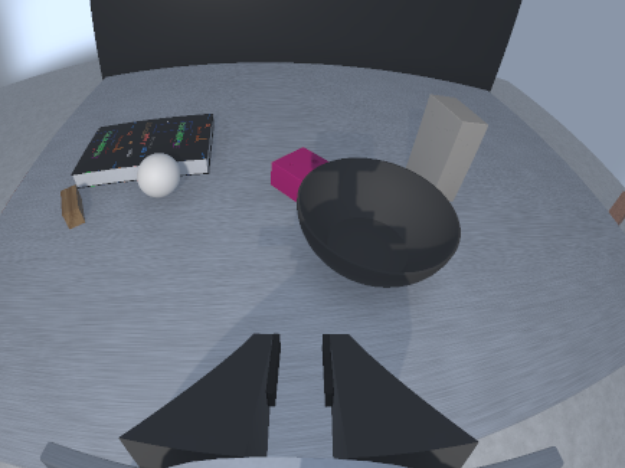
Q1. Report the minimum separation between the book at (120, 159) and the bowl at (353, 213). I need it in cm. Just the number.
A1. 15.8

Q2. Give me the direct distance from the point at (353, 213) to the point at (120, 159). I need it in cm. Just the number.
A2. 33.3

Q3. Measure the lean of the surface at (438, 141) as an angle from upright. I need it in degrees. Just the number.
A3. 0

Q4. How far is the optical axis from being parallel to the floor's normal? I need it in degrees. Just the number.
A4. 44

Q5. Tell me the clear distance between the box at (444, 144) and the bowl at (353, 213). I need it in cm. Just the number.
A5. 5.6

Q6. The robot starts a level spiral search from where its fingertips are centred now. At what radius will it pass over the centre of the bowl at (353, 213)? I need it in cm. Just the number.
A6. 21.6

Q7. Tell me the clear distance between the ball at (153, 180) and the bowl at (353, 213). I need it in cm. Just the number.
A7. 16.1

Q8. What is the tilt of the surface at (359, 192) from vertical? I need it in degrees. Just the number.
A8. 37

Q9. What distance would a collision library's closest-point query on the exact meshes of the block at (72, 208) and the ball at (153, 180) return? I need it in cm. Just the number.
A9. 8.4

